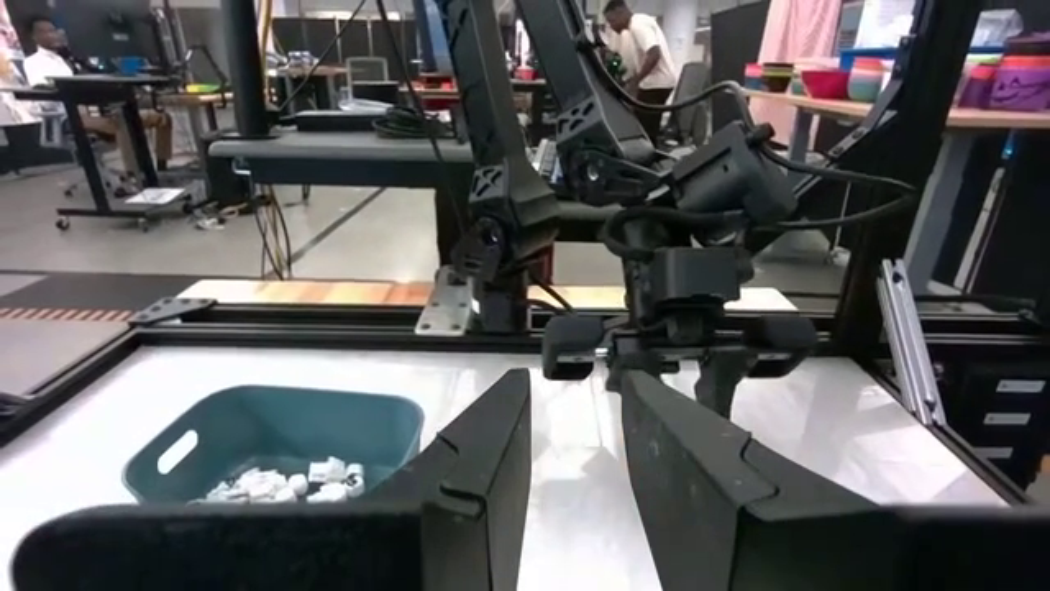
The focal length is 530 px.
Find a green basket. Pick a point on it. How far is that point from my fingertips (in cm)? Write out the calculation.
Where the fingertips would meet: at (579, 393), depth ~ 11.0 cm
Green basket: at (264, 427), depth ~ 36.4 cm
Ahead = object depth - fingertip depth = 36.4 - 11.0 = 25.4 cm
Right of the fingertips ~ -19.2 cm
Down from the fingertips ~ 6.9 cm
Distance = sqrt(ahead**2 + right**2 + down**2) = sqrt(25.4**2 + (-19.2)**2 + 6.9**2) = 32.6 cm
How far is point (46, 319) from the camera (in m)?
2.313
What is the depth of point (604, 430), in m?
0.414
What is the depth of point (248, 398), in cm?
35.9
